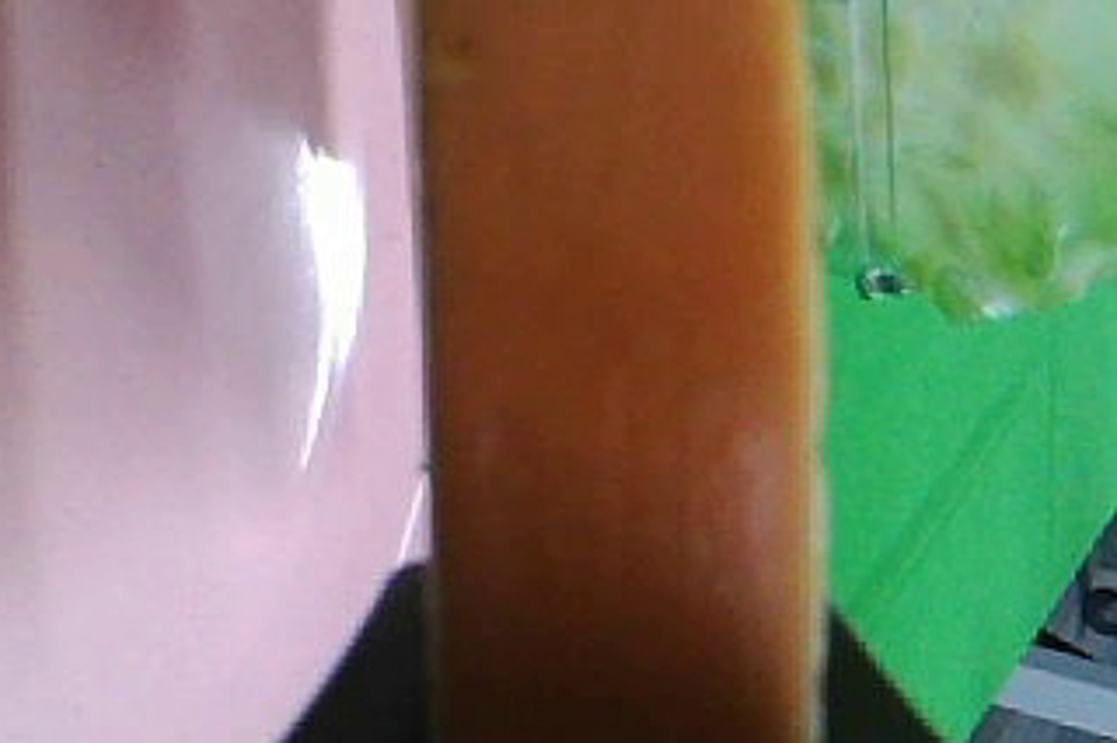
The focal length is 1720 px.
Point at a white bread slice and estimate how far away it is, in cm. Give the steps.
Location: (619, 263)
Endpoints: (429, 389), (823, 372)
Size in the image = √((823 - 429)² + (389 - 372)²) = 394 px
True size ≈ 1.8 cm
Distance from the camera = focal length · true size / size in the image = 1720 · 1.8 / 394 = 7.9 cm
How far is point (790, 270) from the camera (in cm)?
7.7
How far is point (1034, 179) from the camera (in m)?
0.27
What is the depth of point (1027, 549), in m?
0.56
